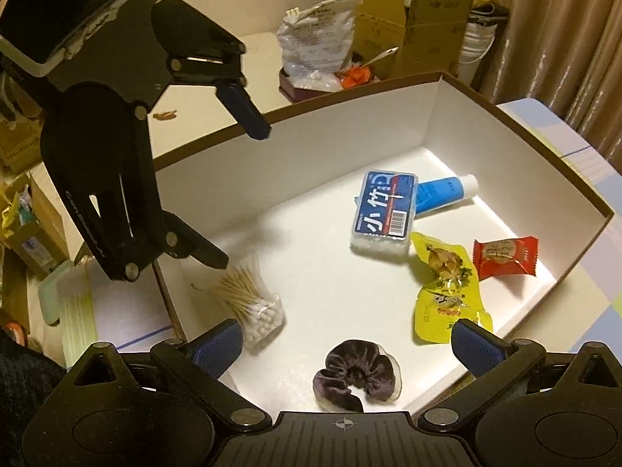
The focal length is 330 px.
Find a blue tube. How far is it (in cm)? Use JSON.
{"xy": [446, 192], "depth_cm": 32.6}
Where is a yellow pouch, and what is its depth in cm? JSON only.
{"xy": [446, 290], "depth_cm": 26.0}
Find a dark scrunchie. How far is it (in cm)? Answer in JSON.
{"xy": [354, 373], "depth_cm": 20.8}
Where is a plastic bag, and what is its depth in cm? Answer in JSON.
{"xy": [313, 38], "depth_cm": 78.4}
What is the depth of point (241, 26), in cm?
110.2
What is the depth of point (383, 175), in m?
0.313
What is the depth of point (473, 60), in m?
1.066
